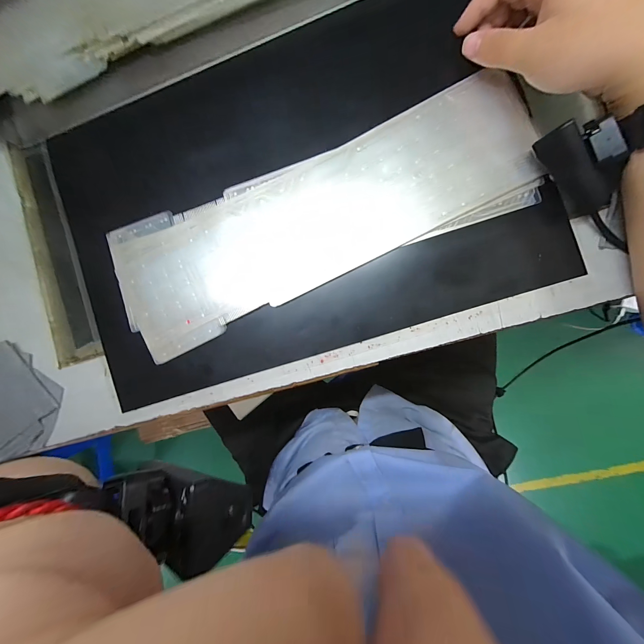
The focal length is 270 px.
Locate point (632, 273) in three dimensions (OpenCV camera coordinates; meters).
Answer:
(0.261, -0.041, 0.231)

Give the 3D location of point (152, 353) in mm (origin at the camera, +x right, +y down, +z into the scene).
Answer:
(-179, 33, 290)

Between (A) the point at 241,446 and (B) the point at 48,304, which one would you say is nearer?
(B) the point at 48,304

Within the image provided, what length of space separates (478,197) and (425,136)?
7.6 centimetres

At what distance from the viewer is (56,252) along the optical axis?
311mm

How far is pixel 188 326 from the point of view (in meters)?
0.284

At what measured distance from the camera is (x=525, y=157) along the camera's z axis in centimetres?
24.6

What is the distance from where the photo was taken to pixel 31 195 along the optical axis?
0.322 meters

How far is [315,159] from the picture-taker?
273mm

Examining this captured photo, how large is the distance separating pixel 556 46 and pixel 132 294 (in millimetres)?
419

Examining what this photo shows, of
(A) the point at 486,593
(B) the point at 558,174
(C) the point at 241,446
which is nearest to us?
(A) the point at 486,593

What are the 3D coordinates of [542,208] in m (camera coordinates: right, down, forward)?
(0.200, -0.103, 0.249)

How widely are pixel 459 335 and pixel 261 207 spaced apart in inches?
9.00

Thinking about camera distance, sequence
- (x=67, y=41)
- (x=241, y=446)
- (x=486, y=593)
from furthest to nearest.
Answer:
1. (x=241, y=446)
2. (x=67, y=41)
3. (x=486, y=593)

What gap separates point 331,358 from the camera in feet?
0.892

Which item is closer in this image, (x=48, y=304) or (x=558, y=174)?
(x=558, y=174)

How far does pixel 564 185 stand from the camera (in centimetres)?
23.4

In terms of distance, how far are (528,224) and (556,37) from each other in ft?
0.420

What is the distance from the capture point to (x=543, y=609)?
165mm

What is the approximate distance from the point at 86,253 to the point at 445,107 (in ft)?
1.317

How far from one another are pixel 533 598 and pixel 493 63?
0.387m

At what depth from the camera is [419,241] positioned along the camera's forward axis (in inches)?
10.25

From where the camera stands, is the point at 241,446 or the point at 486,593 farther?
the point at 241,446
